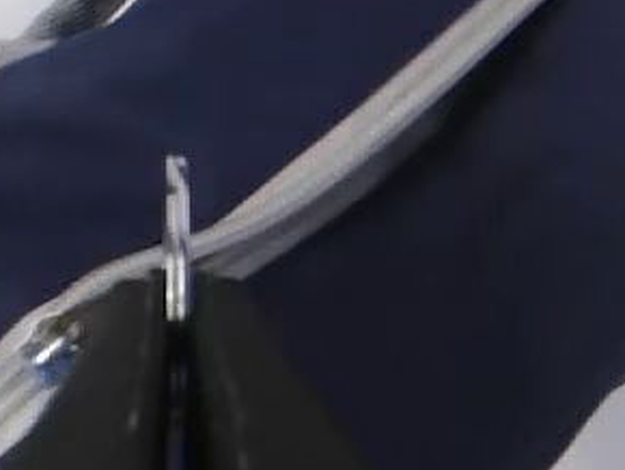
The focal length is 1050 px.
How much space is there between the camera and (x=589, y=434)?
39.1 cm

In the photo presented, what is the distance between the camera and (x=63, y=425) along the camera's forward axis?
0.086m

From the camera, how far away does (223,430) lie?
88 mm

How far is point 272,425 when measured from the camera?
88 mm

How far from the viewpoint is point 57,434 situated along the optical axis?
85mm

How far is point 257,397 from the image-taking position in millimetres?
92
